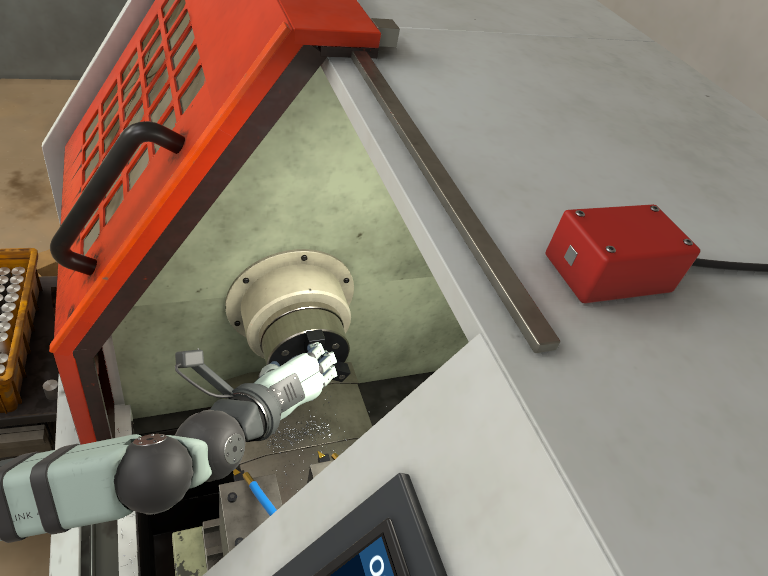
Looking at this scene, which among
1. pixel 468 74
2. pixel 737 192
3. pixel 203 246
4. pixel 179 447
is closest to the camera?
pixel 179 447

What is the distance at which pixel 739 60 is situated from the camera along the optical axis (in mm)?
1323

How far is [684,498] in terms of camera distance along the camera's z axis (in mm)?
377

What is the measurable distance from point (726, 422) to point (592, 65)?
63.1 cm

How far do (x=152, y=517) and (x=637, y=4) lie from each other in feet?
5.843

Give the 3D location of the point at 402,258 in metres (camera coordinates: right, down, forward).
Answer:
(0.036, -0.058, 1.199)

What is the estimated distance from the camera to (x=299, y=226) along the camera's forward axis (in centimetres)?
106.0

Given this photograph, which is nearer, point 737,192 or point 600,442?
point 600,442

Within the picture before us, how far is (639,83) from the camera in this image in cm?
87.5

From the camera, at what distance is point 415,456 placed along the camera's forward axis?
0.459 metres

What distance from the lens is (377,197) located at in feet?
3.509

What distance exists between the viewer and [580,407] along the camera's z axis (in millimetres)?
415

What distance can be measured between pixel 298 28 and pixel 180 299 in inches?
22.22

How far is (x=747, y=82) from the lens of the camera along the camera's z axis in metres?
1.311

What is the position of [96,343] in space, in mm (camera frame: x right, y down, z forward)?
(-453, 87, 958)

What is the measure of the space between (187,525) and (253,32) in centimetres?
126.8

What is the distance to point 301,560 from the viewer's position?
492 millimetres

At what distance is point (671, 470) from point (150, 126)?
28.57 inches

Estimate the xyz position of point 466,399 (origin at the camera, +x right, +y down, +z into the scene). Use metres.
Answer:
(0.060, 0.081, 0.443)

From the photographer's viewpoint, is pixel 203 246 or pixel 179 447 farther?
pixel 203 246

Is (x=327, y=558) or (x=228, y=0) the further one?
(x=228, y=0)

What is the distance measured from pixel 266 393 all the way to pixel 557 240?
0.350m

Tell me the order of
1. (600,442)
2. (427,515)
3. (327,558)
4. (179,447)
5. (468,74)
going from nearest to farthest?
1. (600,442)
2. (427,515)
3. (327,558)
4. (179,447)
5. (468,74)
